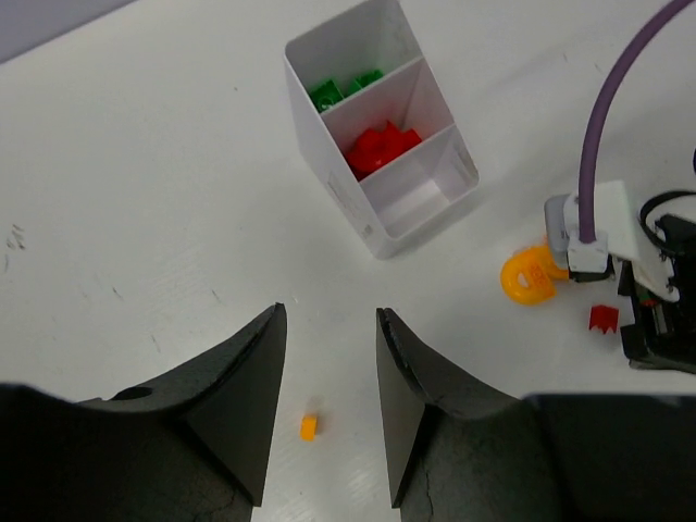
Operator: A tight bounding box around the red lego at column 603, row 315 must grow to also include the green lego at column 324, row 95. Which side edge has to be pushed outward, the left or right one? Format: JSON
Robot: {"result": "left"}
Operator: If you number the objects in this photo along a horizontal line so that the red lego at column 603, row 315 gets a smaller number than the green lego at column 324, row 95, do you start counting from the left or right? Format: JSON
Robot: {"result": "right"}
